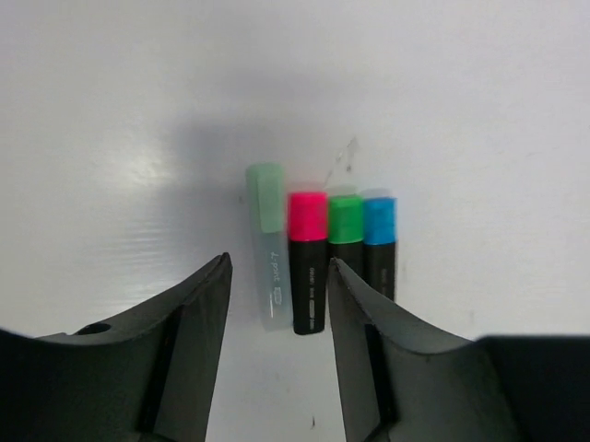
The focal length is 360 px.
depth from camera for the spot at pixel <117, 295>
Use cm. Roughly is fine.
23cm.
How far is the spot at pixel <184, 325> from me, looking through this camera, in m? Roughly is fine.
0.09m.
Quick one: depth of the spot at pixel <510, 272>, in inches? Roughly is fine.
13in.
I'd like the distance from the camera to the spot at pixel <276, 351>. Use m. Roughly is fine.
0.27m.
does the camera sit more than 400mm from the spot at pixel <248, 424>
Nope.
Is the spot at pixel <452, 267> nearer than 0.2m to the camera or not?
Nope.
